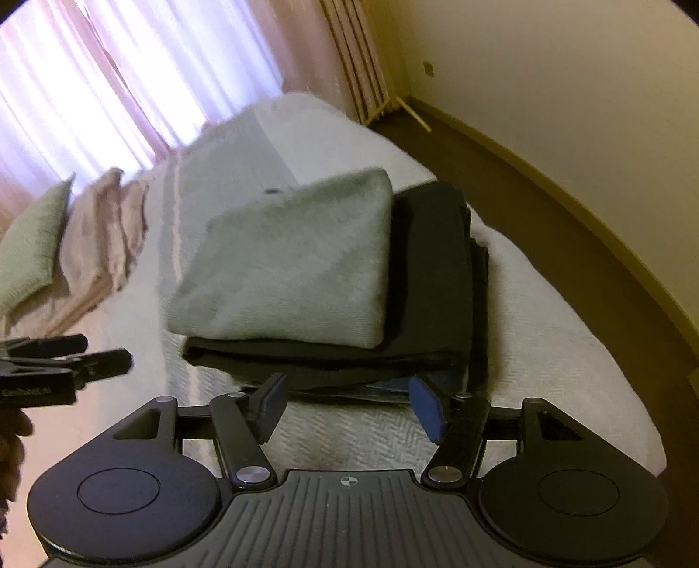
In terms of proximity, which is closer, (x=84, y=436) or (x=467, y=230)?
(x=467, y=230)

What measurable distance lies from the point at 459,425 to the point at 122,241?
32.63 inches

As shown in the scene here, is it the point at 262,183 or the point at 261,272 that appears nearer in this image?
the point at 261,272

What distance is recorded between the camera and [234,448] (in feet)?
0.219

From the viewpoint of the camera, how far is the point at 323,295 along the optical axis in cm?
28.8

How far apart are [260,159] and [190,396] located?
573 mm

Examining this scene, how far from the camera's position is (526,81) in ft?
2.780

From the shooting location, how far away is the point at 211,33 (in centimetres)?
100.2

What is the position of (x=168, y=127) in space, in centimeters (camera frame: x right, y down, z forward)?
(-80.8, -82.3, 122.6)

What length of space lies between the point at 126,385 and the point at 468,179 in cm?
139.9

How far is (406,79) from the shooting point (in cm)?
144.5

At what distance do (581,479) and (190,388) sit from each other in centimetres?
52.7

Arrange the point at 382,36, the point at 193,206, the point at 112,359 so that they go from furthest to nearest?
1. the point at 382,36
2. the point at 193,206
3. the point at 112,359

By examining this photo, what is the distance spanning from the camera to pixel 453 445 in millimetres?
68

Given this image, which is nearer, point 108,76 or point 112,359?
point 112,359

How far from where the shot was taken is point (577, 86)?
2.193ft

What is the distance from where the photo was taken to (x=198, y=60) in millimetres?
1067

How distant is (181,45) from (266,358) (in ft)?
4.986

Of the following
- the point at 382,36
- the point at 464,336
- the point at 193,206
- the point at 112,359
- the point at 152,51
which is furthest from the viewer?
the point at 382,36

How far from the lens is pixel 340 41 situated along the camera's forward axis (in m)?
1.168

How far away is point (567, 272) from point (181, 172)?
1.324m

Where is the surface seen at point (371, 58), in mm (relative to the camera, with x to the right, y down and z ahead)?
(145, -1183, 1268)

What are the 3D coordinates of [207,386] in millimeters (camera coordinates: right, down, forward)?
(-207, 128, 467)
